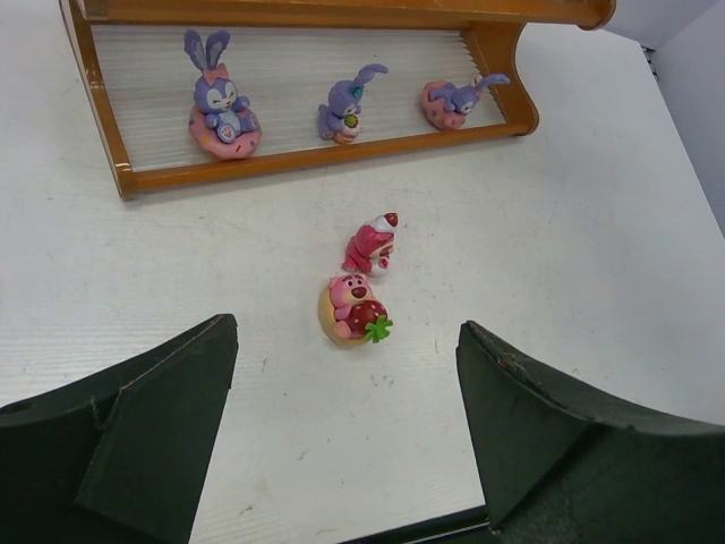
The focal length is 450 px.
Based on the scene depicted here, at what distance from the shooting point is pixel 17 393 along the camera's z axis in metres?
0.29

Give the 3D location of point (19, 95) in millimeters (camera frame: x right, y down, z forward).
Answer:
(-271, -144, 350)

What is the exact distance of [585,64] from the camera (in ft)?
2.38

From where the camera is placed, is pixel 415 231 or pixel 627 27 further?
pixel 627 27

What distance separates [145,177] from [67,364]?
147 mm

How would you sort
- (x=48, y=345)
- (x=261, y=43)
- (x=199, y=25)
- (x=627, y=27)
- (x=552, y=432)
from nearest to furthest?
1. (x=552, y=432)
2. (x=48, y=345)
3. (x=199, y=25)
4. (x=261, y=43)
5. (x=627, y=27)

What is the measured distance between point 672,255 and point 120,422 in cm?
74.8

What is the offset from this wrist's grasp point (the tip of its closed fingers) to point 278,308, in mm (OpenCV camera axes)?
(-64, 10, 228)

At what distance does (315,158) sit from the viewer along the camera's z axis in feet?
1.36

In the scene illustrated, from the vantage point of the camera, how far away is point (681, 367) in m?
0.56

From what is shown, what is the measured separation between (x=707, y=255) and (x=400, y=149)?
0.55 meters

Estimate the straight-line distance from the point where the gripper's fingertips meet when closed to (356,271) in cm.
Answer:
26.3

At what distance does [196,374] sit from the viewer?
0.11m

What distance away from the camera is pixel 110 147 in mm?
326

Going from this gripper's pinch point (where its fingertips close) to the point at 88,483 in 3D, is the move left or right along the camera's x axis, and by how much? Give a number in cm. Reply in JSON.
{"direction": "left", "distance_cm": 3.8}

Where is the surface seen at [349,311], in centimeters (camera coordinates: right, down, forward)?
(-0.9, 2.7, 36.2)

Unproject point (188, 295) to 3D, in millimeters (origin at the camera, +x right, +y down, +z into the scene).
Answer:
(-136, 14, 351)

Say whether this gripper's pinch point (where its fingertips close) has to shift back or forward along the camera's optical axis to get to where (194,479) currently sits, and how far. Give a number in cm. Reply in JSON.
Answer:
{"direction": "back", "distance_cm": 3.6}

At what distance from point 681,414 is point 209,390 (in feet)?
2.00

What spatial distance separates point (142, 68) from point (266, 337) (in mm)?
269

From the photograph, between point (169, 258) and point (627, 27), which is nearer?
point (169, 258)

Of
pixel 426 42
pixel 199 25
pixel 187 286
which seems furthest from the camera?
pixel 426 42

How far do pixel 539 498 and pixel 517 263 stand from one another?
1.490ft

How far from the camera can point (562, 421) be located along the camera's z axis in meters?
0.07

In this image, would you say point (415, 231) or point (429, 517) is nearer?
point (429, 517)

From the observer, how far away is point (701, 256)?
66.9cm

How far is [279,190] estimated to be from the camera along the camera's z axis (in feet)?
1.36
